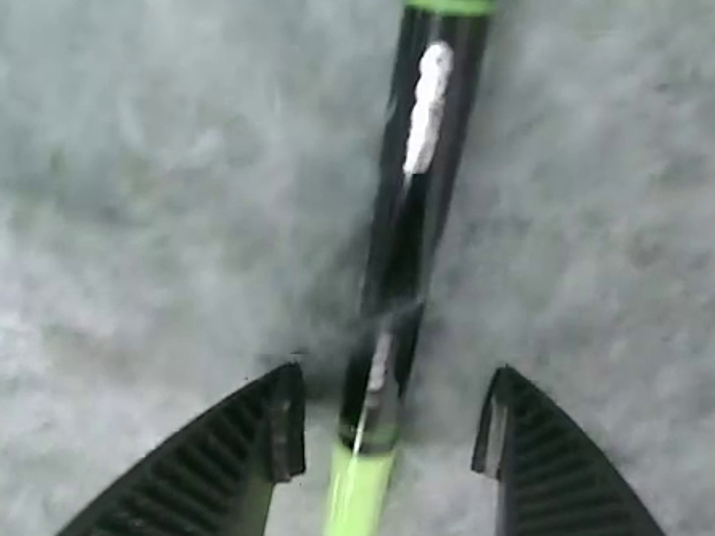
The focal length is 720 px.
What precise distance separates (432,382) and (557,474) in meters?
0.028

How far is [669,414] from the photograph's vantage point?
0.122 m

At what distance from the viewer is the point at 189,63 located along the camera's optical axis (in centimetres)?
9.9

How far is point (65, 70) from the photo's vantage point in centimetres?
10.0

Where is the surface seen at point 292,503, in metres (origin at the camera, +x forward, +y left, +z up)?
(0.135, 0.012, -0.044)

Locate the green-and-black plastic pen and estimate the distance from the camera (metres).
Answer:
[424,150], 0.098 metres

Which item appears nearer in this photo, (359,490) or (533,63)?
(533,63)

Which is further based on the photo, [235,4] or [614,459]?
[614,459]

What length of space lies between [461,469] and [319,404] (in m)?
0.028

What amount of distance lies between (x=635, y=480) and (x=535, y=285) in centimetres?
4.5

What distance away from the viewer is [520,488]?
0.321 feet

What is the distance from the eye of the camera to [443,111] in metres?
0.095

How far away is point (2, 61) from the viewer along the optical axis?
0.100 metres

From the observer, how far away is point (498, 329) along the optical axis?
0.116m

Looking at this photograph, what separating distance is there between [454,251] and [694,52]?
0.042 metres

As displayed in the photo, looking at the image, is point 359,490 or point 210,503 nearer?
point 210,503

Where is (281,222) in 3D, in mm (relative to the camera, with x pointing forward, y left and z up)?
(109, 11, 7)

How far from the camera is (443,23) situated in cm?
9.0
